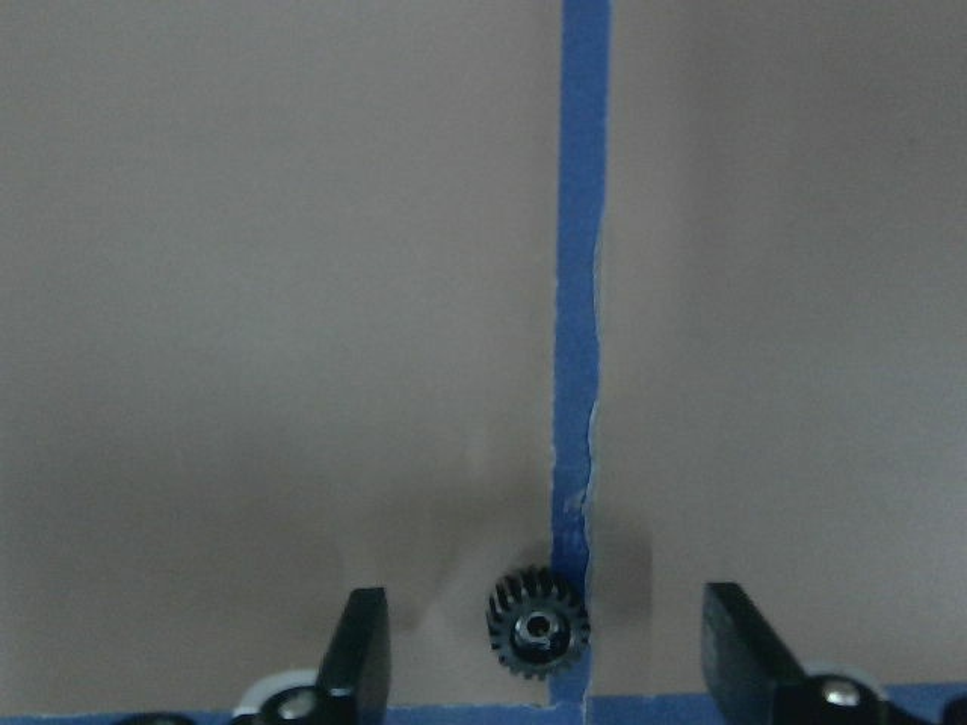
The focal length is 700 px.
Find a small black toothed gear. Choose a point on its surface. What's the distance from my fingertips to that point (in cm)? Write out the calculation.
Where the fingertips would meet: at (541, 615), depth ~ 16.0 cm
Small black toothed gear: at (538, 626), depth ~ 15.4 cm
Ahead = object depth - fingertip depth = 15.4 - 16.0 = -0.6 cm
Right of the fingertips ~ -0.1 cm
Down from the fingertips ~ 0.0 cm
Straight-line distance = sqrt(ahead**2 + right**2 + down**2) = sqrt((-0.6)**2 + (-0.1)**2 + 0.0**2) = 0.6 cm
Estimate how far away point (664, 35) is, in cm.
14.1
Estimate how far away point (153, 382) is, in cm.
14.5
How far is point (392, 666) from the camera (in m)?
0.158
